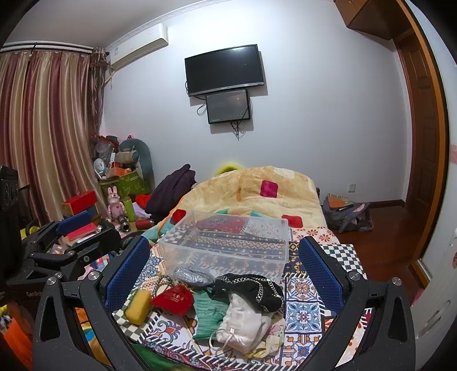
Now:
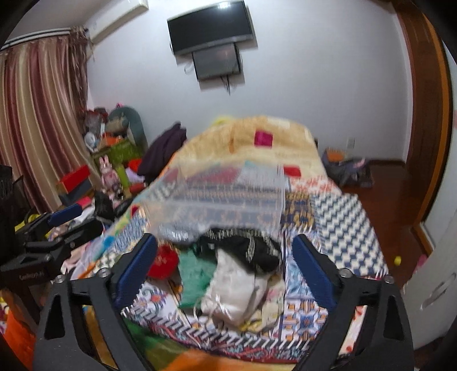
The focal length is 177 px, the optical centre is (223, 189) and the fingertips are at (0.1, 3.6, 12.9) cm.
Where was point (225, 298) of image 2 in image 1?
[238, 330]
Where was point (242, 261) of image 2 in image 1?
[252, 301]
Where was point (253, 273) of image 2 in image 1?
[260, 312]
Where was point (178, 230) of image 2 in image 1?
[194, 274]
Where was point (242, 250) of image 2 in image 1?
[254, 293]
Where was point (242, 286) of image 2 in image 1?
[251, 322]
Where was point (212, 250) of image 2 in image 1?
[225, 293]
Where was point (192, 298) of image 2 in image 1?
[206, 331]
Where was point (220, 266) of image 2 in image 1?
[234, 305]
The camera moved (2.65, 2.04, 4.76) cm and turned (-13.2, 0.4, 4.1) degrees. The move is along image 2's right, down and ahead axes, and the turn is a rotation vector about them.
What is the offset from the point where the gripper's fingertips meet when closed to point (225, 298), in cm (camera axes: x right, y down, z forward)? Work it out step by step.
In image 1: (238, 330)
Lens distortion: too large to triangulate
Depth by eye ≈ 15.7 cm
Right of the camera ≈ 0.3 cm
Down from the camera ≈ 11.2 cm
Offset = (right, down, depth) - fingertips = (0.3, 11.2, 15.7) - (0.1, 3.6, 12.9) = (0.2, 7.6, 2.8) cm
Between the fingers? no
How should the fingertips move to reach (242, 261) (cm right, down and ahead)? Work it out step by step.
In image 1: (252, 301)
Lens distortion: too large to triangulate
Depth by eye ≈ 18.7 cm
Right of the camera ≈ 2.2 cm
Down from the camera ≈ 8.1 cm
Offset = (right, down, depth) - fingertips = (2.2, 8.1, 18.7) - (0.1, 3.6, 12.9) = (2.1, 4.5, 5.8) cm
Between the fingers? no
